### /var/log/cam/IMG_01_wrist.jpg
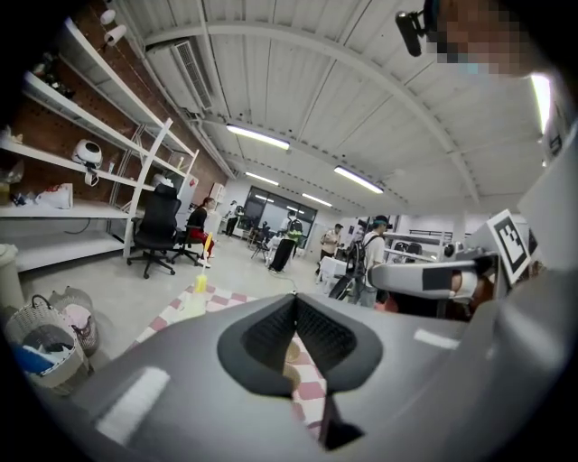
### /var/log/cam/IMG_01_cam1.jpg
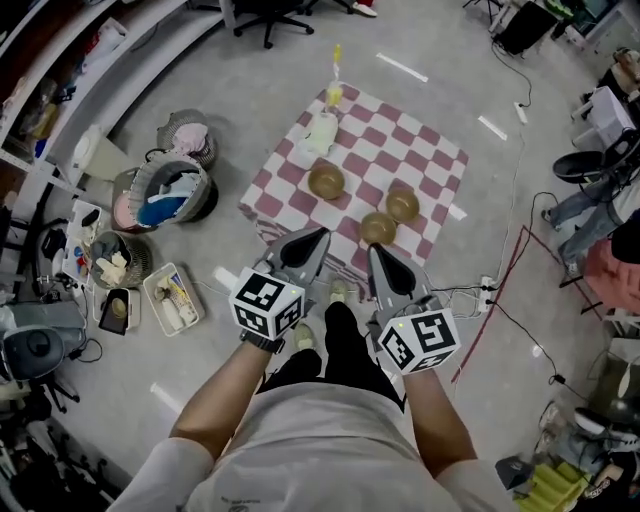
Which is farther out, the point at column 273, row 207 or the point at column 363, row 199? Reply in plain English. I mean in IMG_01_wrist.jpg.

The point at column 273, row 207 lies farther out.

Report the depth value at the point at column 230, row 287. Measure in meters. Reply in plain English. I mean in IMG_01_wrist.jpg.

About 1.84 m.

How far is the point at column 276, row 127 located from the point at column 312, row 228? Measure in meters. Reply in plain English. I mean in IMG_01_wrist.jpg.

I get 3.76 m.

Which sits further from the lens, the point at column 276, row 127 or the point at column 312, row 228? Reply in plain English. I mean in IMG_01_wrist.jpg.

The point at column 312, row 228 is further away.

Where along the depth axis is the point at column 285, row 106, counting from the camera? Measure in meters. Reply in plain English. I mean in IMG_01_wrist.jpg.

That's 1.67 m.

